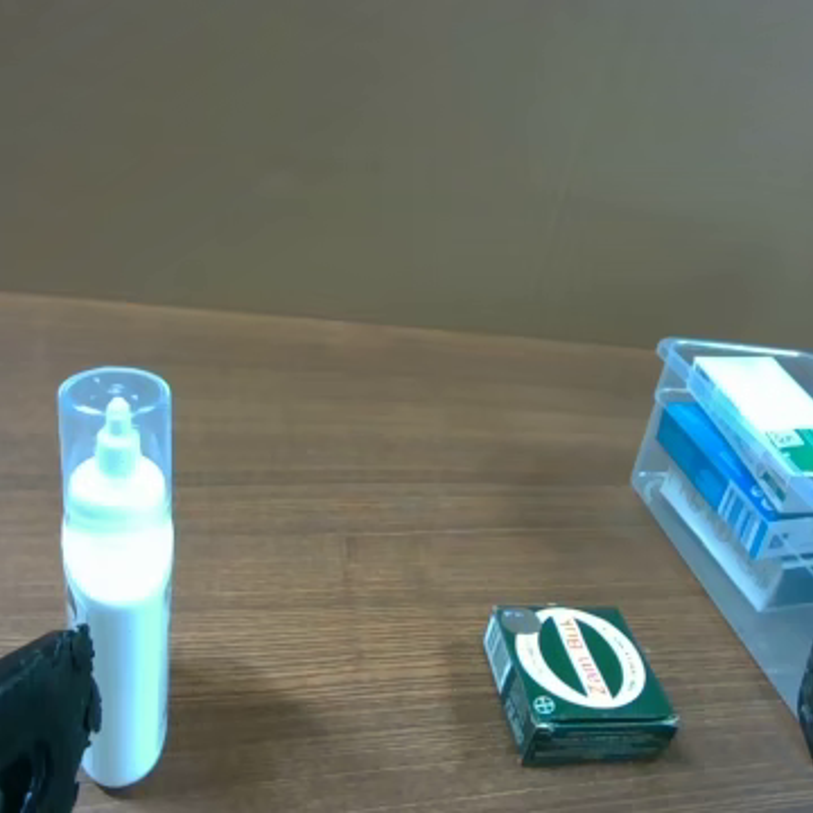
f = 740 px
Question: Based on the image, should the gripper go left or right to retreat from the dark green box seen at (x=583, y=701)?
Answer: left

Question: Which vertical direction in image space increases the gripper's clearance from the dark green box seen at (x=583, y=701)?
Answer: up

